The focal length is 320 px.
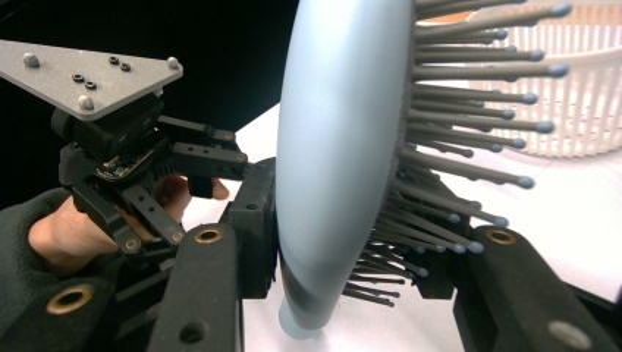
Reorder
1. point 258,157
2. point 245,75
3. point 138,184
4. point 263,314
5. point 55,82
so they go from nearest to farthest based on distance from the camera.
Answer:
point 55,82, point 138,184, point 263,314, point 258,157, point 245,75

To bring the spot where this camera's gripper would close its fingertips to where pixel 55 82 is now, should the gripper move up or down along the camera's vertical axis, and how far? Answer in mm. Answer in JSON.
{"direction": "up", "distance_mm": 53}

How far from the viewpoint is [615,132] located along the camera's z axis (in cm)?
22.1

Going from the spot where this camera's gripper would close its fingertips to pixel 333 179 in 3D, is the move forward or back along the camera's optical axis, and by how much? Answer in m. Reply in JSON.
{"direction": "back", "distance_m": 0.059}

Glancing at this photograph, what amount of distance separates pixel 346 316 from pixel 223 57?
95.8cm

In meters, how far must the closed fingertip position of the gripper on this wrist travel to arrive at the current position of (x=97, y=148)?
0.141

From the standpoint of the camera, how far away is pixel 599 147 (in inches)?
9.03

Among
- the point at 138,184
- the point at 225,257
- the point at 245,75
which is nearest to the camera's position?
the point at 225,257

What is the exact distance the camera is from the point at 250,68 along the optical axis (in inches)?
42.17

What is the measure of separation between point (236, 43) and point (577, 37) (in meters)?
0.886

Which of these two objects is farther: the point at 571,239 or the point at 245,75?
the point at 245,75

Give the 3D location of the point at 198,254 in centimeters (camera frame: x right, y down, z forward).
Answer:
(-2.3, 1.6, 6.5)

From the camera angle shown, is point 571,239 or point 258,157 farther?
point 258,157

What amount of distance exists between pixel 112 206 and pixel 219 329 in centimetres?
14.9

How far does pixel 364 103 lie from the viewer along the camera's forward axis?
4.9 cm

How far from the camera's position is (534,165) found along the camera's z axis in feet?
0.831

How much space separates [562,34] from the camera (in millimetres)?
352

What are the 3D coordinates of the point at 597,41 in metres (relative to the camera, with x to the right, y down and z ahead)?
(0.293, -0.137, 0.324)

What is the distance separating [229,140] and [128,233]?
95mm

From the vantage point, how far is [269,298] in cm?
26.7

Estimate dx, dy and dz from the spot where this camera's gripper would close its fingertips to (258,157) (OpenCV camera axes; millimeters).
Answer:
(-80, -32, 327)

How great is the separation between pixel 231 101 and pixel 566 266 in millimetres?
1032

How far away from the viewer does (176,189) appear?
24.4 centimetres

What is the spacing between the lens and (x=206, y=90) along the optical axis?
3.331 ft

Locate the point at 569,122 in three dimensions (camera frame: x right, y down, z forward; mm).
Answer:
(180, -37, 219)

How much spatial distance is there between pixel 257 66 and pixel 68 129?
0.984 metres

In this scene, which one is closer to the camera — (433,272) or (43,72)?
(433,272)
